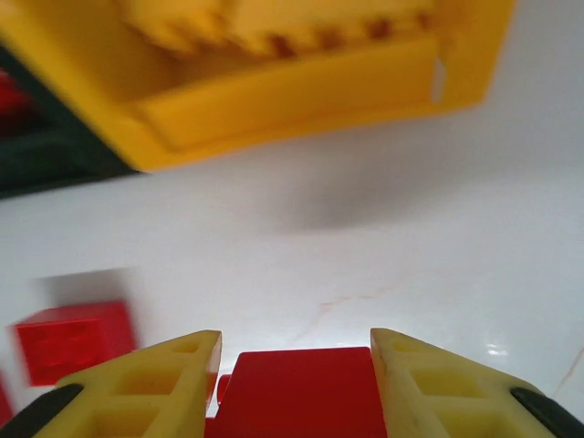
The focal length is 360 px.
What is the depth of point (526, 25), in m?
0.129
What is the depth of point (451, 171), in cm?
14.2
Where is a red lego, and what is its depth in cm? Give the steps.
Pixel: (64, 341)
Edges: (22, 354), (130, 323)
Apparent size = √((130 − 22)² + (354 − 323)²) = 112 px
True size ≈ 5.0 cm
Distance from the camera = focal length × true size ÷ apparent size = 360 × 5.0 ÷ 112 = 16.1 cm
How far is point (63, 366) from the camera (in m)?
0.166
